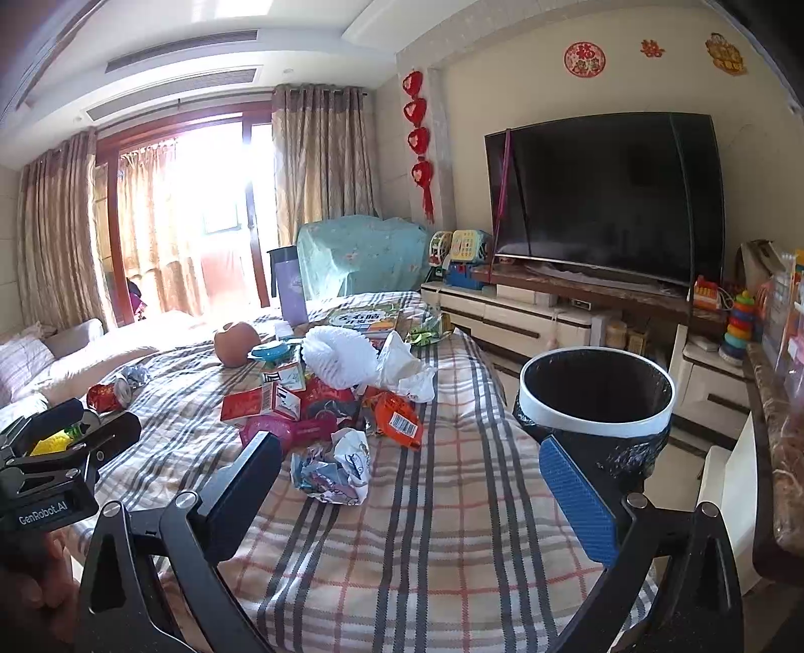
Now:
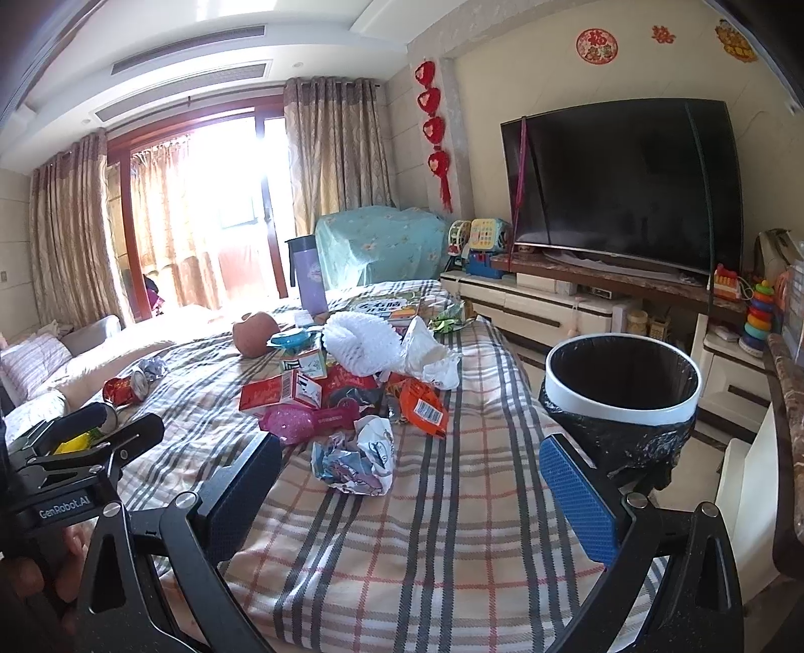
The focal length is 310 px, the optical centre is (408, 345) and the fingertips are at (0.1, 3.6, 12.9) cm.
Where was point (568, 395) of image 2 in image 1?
[541, 408]
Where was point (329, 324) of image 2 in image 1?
[308, 337]
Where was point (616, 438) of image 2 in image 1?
[588, 450]
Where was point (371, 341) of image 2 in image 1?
[348, 355]
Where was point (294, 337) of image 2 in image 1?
[274, 350]
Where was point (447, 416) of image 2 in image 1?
[422, 428]
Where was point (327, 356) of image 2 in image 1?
[306, 368]
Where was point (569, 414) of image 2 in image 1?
[541, 427]
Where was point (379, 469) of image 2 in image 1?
[355, 480]
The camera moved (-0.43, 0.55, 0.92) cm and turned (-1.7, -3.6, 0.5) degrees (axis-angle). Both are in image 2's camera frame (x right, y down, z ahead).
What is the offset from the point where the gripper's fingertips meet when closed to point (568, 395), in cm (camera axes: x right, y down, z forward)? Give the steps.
In image 1: (541, 408)
Lens distortion: too large to triangulate
Depth by eye ~ 26.5 cm
Right of the camera ~ 15.3 cm
Down from the camera ~ 4.7 cm
Offset = (right, down, depth) - fingertips = (15.3, 4.7, 26.5) - (0.1, 3.6, 12.9) = (15.2, 1.1, 13.6) cm
Between the fingers? no
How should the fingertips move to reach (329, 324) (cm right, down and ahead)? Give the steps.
In image 1: (308, 337)
Lens distortion: small
Corrected for the turn = (308, 337) rotated by (1.7, 3.6, -0.5) degrees = (329, 329)
Shift in y = 329 - 324 = 5 px, too small to triangulate
Depth by eye ~ 32.6 cm
Right of the camera ~ -8.5 cm
Down from the camera ~ -2.3 cm
Offset = (right, down, depth) - fingertips = (-8.5, -2.3, 32.6) - (0.1, 3.6, 12.9) = (-8.6, -5.9, 19.7) cm
Between the fingers? no
